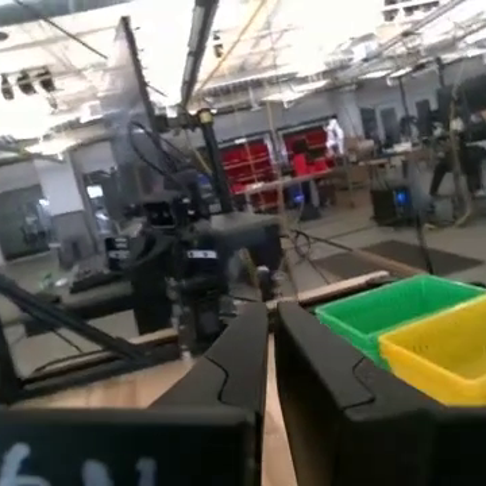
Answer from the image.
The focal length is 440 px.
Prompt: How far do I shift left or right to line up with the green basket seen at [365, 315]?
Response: 14.9 centimeters to the right.

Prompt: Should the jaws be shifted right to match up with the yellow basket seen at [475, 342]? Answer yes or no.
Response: Yes.

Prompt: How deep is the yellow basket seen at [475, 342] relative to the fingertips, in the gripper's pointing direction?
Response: 26.7 centimeters.

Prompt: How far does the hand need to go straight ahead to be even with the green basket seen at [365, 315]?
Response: 36.1 centimeters.

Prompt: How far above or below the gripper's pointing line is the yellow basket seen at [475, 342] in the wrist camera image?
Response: 18.1 centimeters down.

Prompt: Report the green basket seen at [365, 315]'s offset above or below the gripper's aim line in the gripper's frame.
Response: 20.4 centimeters down.

